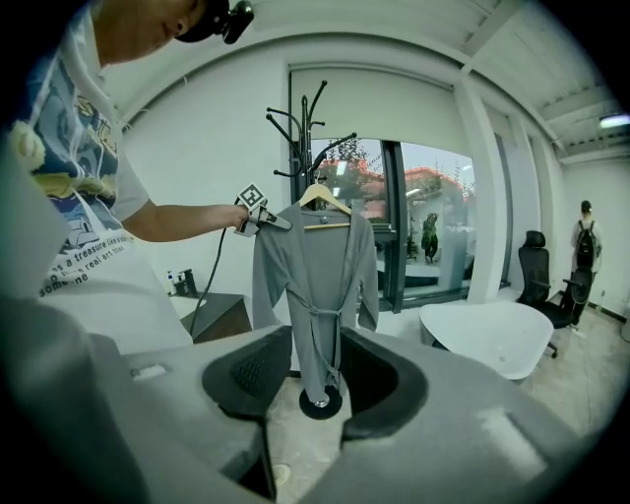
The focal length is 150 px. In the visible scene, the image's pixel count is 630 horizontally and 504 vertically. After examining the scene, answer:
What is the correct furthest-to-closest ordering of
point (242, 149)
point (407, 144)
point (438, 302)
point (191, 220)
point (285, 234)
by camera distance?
1. point (438, 302)
2. point (407, 144)
3. point (242, 149)
4. point (285, 234)
5. point (191, 220)

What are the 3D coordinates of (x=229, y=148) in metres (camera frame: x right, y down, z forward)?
(-0.540, -0.648, 0.729)

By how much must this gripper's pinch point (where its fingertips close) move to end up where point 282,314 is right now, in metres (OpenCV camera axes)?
(-0.212, 0.332, 0.766)

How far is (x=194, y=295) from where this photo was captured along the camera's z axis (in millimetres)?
790

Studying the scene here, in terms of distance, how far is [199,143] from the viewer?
2.344 ft

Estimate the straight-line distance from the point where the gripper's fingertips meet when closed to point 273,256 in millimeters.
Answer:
393

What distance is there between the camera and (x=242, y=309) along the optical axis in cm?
82.5

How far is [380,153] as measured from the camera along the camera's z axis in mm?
971

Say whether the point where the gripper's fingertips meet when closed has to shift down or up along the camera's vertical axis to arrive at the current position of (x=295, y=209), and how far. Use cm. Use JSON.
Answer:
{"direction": "up", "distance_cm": 20.4}

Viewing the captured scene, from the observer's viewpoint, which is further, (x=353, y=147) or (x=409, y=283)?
(x=409, y=283)

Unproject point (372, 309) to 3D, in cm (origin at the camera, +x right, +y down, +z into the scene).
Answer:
(23.5, 24.1, 58.5)

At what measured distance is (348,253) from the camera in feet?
1.813

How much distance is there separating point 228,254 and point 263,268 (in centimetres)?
50.3

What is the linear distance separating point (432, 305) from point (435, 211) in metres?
0.772

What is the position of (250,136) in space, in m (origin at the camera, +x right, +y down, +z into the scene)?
(-0.404, -0.707, 0.720)

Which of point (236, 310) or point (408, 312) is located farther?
point (408, 312)

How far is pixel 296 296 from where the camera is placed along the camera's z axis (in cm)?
51.0

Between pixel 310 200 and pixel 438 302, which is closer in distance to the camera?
pixel 310 200

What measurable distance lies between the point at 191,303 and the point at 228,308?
268 mm

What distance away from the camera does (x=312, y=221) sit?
0.527 meters

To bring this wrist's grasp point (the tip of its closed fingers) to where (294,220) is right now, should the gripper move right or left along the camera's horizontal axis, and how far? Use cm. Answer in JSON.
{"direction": "left", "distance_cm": 6.9}

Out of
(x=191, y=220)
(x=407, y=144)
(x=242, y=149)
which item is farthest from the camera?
(x=407, y=144)

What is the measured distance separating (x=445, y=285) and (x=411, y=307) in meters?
0.460

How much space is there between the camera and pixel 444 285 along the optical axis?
1169 millimetres

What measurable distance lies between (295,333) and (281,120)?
1215 millimetres

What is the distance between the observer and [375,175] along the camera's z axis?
3.302 ft

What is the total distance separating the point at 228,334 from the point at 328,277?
2.035ft
